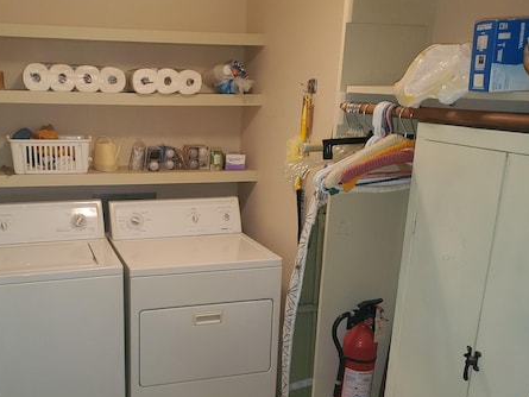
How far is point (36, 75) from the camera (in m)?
2.69
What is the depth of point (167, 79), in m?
2.83
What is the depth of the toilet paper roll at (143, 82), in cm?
280.7
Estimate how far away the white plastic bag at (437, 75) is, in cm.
133.1
